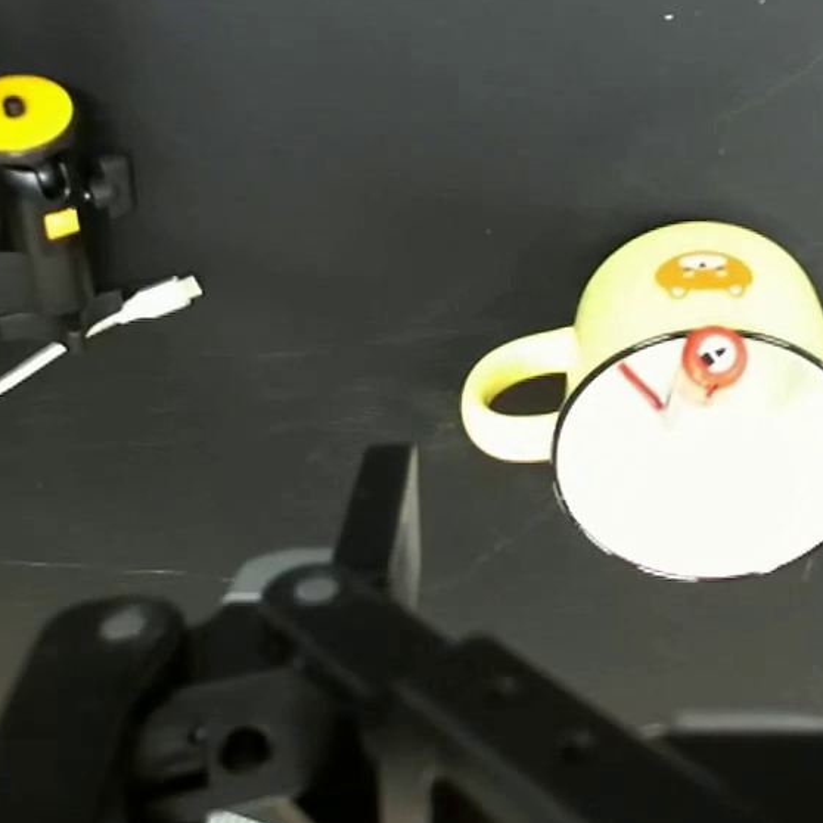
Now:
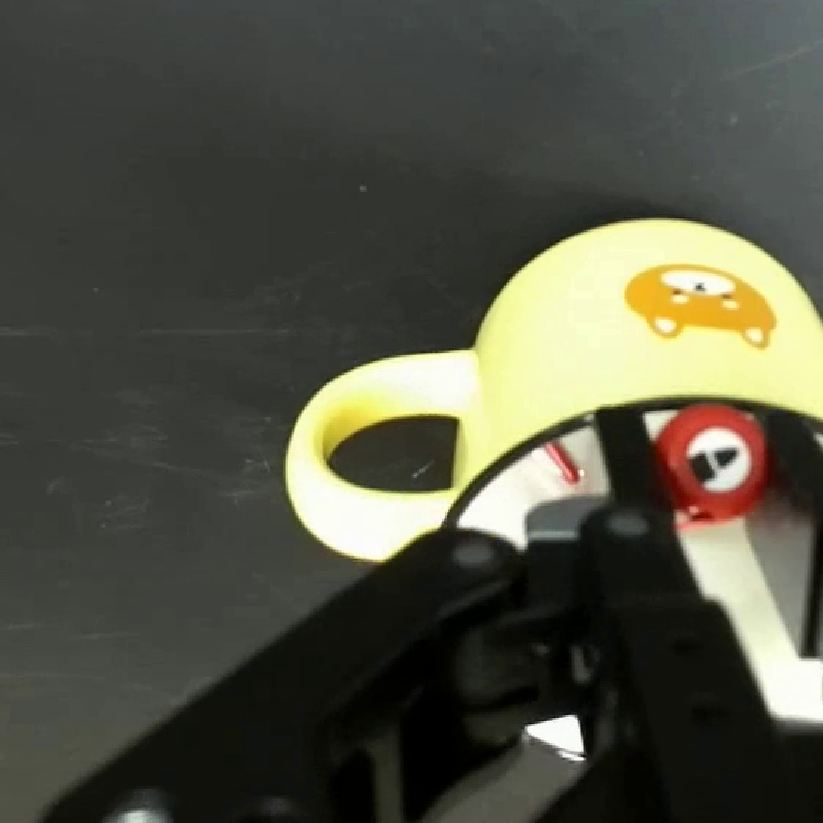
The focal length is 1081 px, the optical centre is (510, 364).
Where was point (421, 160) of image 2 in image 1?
[523, 207]
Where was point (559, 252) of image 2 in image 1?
[618, 253]
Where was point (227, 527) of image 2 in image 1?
[431, 472]
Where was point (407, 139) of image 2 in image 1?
[513, 196]
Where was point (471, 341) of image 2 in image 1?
[572, 320]
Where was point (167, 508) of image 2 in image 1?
hidden
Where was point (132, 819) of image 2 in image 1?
on the gripper
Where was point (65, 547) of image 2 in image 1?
[326, 499]
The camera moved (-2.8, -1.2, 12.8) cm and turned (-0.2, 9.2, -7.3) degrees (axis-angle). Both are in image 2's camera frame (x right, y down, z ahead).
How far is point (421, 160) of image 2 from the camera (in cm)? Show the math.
Same point in image 1: (523, 207)
Lens distortion: small
Without the rotation = (523, 207) rotated by (0.2, -9.2, 7.3) degrees = (369, 193)
Shift in x = 369 - 421 = -52 px
Pixels from centre = 369 - 510 = -141 px
Depth = (focal length * move right - pixels from centre * move ahead) / shift = (1081 * (-2.8) - (-141) * 12.8) / (-52) = (-3026.8 - (-1804.8)) / (-52) = -1222 / (-52) = 23.5 cm
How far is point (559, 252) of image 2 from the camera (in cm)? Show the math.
Same point in image 1: (618, 253)
Lens distortion: small
Without the rotation = (618, 253) rotated by (0.2, -9.2, 7.3) degrees = (458, 253)
Shift in x = 458 - 559 = -101 px
Pixels from centre = 458 - 510 = -52 px
Depth = (focal length * move right - pixels from centre * move ahead) / shift = (1081 * (-2.8) - (-52) * 12.8) / (-101) = (-3026.8 - (-665.6)) / (-101) = -2361.2 / (-101) = 23.4 cm
